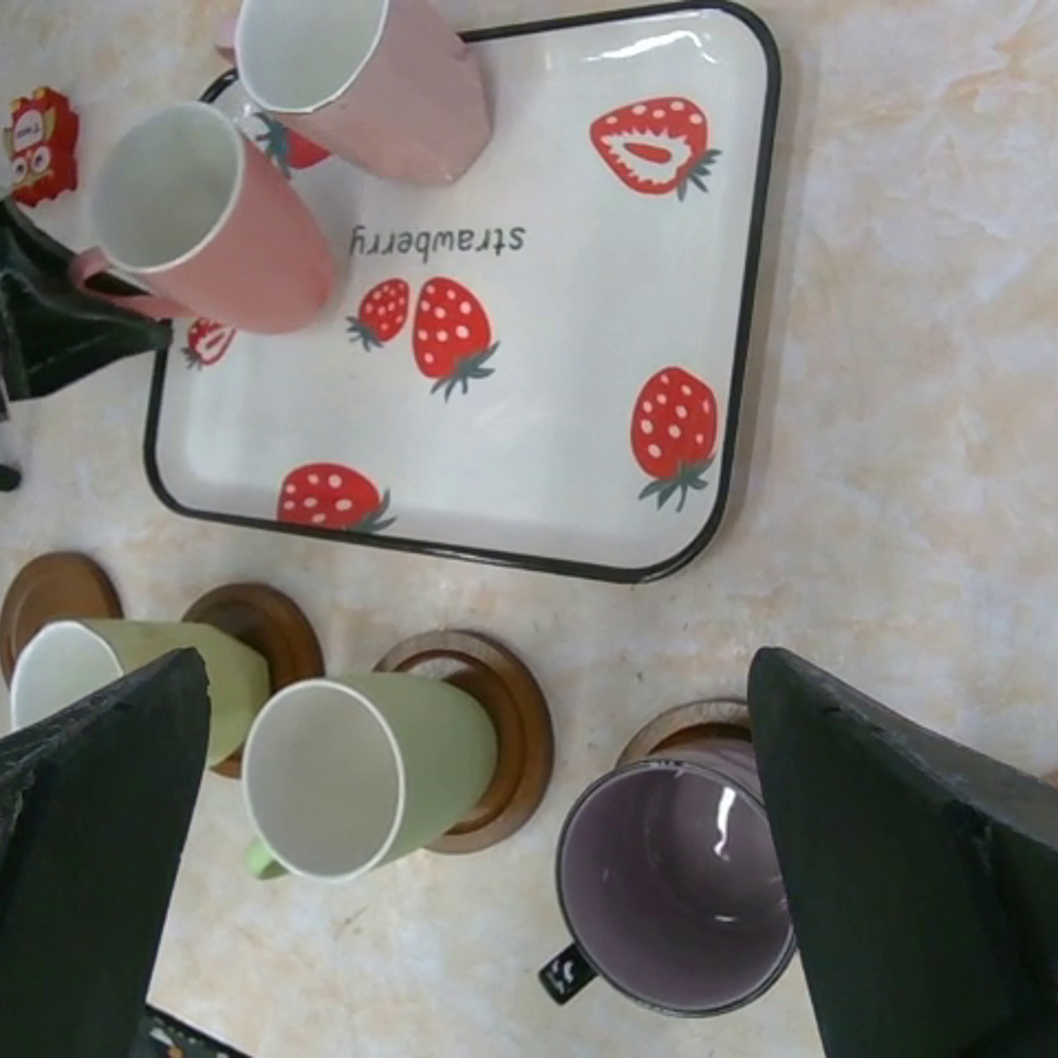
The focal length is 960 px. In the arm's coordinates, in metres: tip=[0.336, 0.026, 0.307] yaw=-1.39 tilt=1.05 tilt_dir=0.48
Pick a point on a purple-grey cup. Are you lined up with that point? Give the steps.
Purple-grey cup: at (668, 876)
Going straight down, the gripper lands at: (794, 653)
Error right in the image ≈ -0.052 m
Error up in the image ≈ -0.096 m
Image right, in the arm's axes = (cos(yaw), sin(yaw)) = (cos(-1.39), sin(-1.39)) = (0.180, -0.984)
Image up, in the arm's axes = (-sin(yaw), cos(yaw)) = (0.984, 0.180)
Move = error right × image right + error up × image up = -0.052 × (0.180, -0.984) + (-0.096) × (0.984, 0.180) = (-0.104, 0.034) m
Goal = tip + move = (0.336, 0.026) + (-0.104, 0.034) = (0.232, 0.060) m
Distance to move = √((-0.104)² + 0.034²) = 0.109 m
Lined up (within 0.02 m)? 0.109 ≥ 0.02, so no
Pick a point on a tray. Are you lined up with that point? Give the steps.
Tray: at (512, 439)
Going straight down, the gripper lands at: (794, 653)
Error right in the image ≈ -0.133 m
Error up in the image ≈ 0.105 m
Image right, in the arm's axes = (cos(yaw), sin(yaw)) = (cos(-1.39), sin(-1.39)) = (0.180, -0.984)
Image up, in the arm's axes = (-sin(yaw), cos(yaw)) = (0.984, 0.180)
Move = error right × image right + error up × image up = -0.133 × (0.180, -0.984) + 0.105 × (0.984, 0.180) = (0.079, 0.150) m
Goal = tip + move = (0.336, 0.026) + (0.079, 0.150) = (0.415, 0.176) m
Distance to move = √(0.079² + 0.150²) = 0.170 m
Lined up (within 0.02 m)? 0.170 ≥ 0.02, so no
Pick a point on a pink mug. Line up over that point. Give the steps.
Pink mug: at (219, 281)
Going straight down, the gripper lands at: (794, 653)
Error right in the image ≈ -0.241 m
Error up in the image ≈ 0.172 m
Image right, in the arm's axes = (cos(yaw), sin(yaw)) = (cos(-1.39), sin(-1.39)) = (0.180, -0.984)
Image up, in the arm's axes = (-sin(yaw), cos(yaw)) = (0.984, 0.180)
Move = error right × image right + error up × image up = -0.241 × (0.180, -0.984) + 0.172 × (0.984, 0.180) = (0.126, 0.268) m
Goal = tip + move = (0.336, 0.026) + (0.126, 0.268) = (0.462, 0.294) m
Distance to move = √(0.126² + 0.268²) = 0.296 m
Lined up to begin with (within 0.02 m)? 0.296 ≥ 0.02, so no
